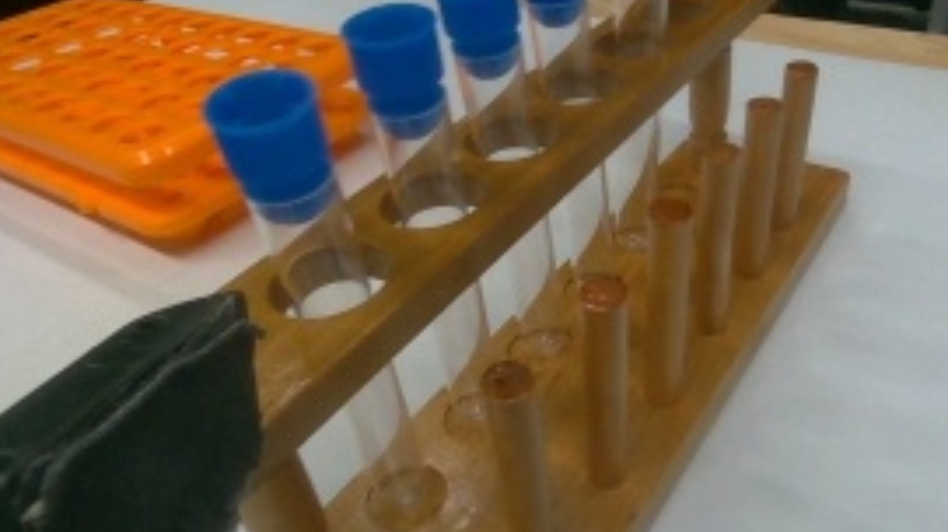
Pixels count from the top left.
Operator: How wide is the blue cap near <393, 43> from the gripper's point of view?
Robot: 1.5 centimetres
